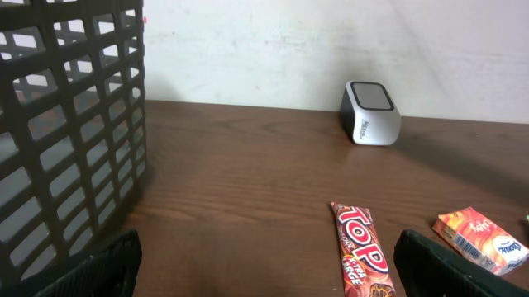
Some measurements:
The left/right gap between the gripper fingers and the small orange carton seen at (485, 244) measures 233 mm to the right.
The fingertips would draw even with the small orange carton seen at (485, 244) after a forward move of 138 mm.
